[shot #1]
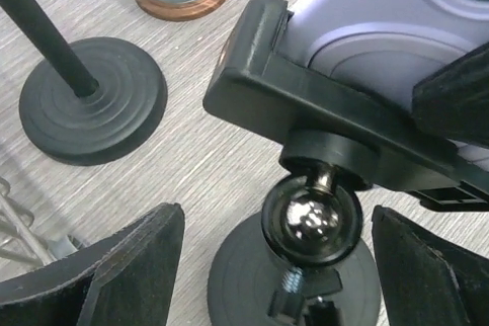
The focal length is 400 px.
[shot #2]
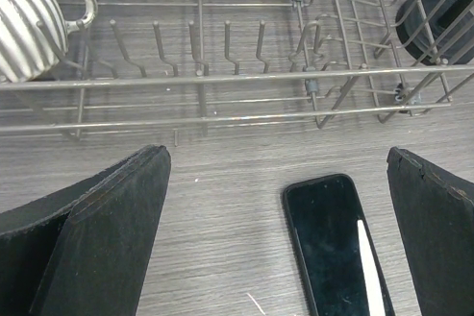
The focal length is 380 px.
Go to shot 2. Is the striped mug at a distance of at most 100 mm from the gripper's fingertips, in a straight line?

No

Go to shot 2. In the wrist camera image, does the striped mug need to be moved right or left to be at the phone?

Right

